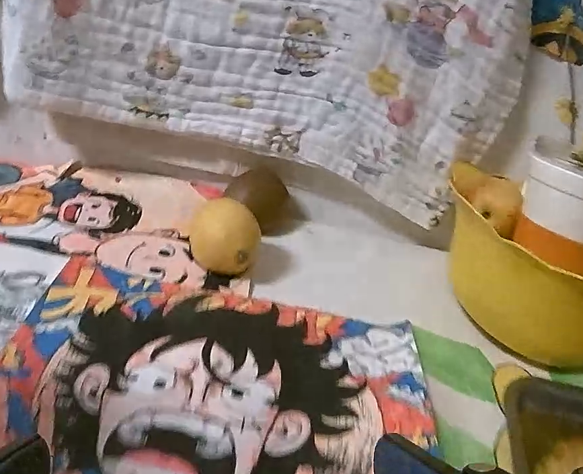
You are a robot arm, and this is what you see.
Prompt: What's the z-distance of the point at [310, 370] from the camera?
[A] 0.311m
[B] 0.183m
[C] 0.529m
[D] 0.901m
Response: [A]

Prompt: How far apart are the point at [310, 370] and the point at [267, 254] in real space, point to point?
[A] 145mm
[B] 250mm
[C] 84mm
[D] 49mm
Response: [A]

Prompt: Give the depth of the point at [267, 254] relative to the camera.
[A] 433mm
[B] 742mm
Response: [A]

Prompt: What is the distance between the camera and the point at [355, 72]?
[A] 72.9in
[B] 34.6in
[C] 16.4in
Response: [C]

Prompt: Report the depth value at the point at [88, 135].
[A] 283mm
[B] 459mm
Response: [B]

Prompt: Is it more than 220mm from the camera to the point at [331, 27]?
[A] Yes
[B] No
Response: [A]

